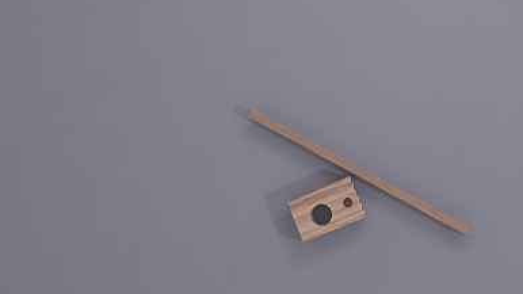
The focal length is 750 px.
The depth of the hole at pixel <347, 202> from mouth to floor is 1cm.
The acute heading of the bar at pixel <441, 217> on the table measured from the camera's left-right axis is 29 deg.
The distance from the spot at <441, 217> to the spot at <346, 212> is 10cm.
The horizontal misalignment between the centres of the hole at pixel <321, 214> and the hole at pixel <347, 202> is 3cm.
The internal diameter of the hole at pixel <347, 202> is 1cm.
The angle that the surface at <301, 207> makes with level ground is 0 deg.
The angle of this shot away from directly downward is 10 deg.
